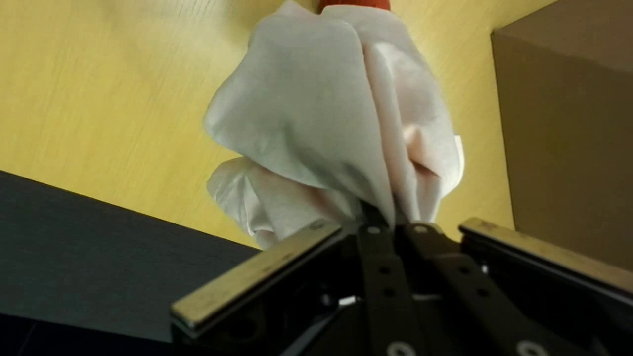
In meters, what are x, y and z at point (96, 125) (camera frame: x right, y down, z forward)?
(-0.302, -0.073, 0.495)

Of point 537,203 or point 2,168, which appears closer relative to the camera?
point 2,168

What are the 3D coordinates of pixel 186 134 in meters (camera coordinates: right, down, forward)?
(-0.189, -0.065, 0.523)

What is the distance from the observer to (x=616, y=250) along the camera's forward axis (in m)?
0.470

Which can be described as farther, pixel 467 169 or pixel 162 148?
pixel 467 169

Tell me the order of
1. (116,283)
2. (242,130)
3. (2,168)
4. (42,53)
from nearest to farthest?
(242,130) < (42,53) < (2,168) < (116,283)

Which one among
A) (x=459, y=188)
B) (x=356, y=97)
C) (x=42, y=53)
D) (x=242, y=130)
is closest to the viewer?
(x=356, y=97)

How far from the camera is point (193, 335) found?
0.265 feet

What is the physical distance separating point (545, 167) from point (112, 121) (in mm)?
621

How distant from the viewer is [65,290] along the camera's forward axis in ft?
3.954

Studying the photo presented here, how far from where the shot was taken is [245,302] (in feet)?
0.299

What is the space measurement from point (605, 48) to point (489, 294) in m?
0.410

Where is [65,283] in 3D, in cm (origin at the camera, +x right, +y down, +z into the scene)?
(-82.8, 34.0, 118.8)

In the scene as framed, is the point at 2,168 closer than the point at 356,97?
No

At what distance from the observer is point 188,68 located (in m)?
0.475

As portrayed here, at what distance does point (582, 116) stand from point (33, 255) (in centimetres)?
139.4

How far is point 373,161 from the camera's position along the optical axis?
0.144 meters

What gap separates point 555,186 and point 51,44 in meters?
0.696

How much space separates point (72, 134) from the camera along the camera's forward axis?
0.496 meters

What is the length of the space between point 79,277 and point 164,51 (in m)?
1.053

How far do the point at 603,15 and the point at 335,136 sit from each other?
0.431 metres

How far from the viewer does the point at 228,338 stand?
0.084m

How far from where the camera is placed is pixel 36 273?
3.761 ft
